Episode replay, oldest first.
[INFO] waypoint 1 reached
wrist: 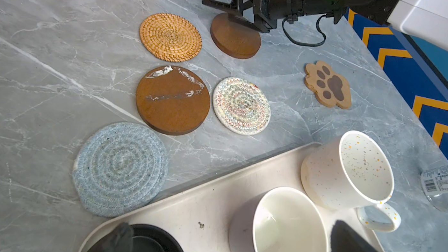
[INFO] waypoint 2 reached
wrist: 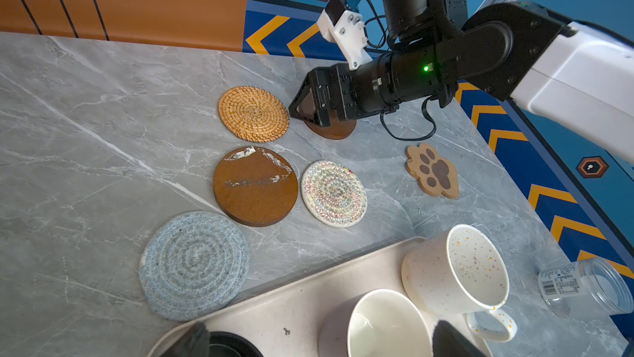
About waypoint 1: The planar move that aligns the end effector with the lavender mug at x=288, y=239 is seven centimetres to the right and seventeen centimetres down.
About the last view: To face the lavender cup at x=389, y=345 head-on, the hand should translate eight centimetres to the right and seventeen centimetres down.
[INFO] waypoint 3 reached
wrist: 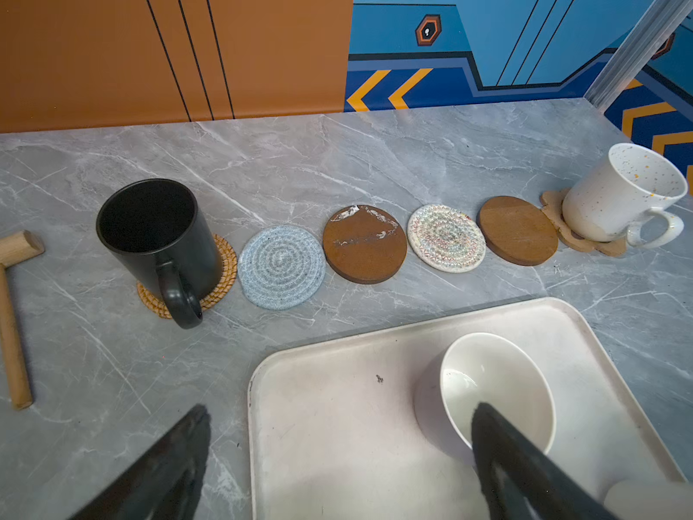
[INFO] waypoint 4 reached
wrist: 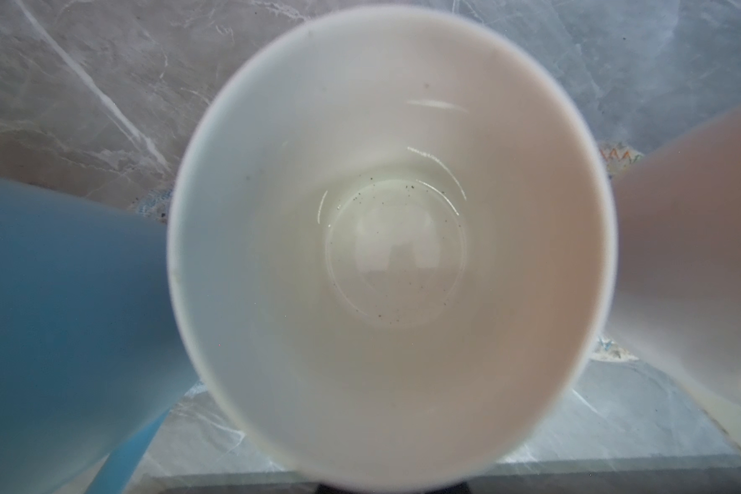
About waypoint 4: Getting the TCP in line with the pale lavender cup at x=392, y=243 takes zero centimetres to the right and three centimetres up.
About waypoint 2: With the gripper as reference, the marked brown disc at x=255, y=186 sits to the left.
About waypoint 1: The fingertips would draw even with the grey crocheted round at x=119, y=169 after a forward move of fifteen centimetres.
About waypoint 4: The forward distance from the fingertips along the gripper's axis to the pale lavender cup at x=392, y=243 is five centimetres.
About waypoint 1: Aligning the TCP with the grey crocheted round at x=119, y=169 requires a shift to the left.
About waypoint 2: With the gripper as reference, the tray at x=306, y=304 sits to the left.
